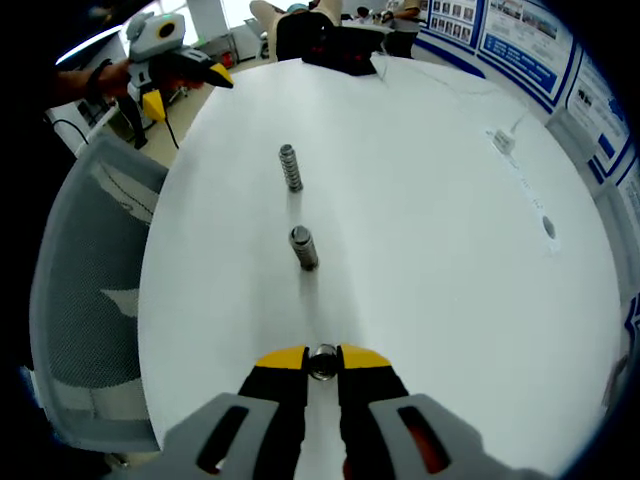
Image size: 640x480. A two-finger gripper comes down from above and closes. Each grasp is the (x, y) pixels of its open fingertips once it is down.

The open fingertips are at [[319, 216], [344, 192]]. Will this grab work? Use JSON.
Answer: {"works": false, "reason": "misses"}

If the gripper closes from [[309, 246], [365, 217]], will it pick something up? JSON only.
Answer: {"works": false, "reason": "finger_hits_object"}

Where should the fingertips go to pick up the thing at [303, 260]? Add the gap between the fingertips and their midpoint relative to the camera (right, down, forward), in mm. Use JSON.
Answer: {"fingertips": [[297, 285], [315, 224]], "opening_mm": 52, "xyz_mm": [-13, 4, 161]}

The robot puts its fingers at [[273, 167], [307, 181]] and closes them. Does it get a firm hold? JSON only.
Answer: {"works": true}

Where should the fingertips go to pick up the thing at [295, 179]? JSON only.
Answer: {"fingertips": [[273, 176], [309, 167]]}

